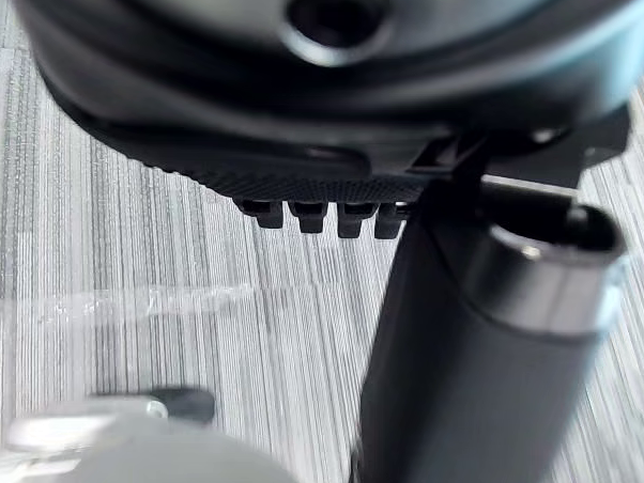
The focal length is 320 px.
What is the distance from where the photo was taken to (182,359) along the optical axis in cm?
54.6

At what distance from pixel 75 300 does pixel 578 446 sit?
1.13m

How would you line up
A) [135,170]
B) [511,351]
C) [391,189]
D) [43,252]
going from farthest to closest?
[135,170], [43,252], [391,189], [511,351]

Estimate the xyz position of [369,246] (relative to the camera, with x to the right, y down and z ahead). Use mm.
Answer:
(108, 12, 720)

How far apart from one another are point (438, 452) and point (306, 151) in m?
0.05

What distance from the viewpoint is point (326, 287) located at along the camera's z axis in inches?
26.00

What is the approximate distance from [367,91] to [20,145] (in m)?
0.76

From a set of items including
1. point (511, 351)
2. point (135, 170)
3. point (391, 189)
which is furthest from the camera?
point (135, 170)

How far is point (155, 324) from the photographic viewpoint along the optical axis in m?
0.55

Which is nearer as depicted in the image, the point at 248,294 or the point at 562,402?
the point at 562,402

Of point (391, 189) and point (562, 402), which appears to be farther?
point (391, 189)

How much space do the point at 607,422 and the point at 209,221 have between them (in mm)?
1111

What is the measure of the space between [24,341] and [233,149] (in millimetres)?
650

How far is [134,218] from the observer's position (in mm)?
591

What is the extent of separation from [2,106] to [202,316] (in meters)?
0.51

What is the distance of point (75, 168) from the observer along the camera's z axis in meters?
0.59

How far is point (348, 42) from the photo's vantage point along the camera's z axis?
39mm

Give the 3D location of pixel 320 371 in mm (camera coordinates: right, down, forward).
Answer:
(-4, 255, 607)

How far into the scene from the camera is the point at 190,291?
0.58 meters

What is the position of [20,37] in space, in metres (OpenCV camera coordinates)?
(-0.564, -0.381, 0.623)

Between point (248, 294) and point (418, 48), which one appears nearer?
point (418, 48)

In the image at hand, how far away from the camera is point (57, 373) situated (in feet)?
1.62

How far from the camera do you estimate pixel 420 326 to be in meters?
0.04
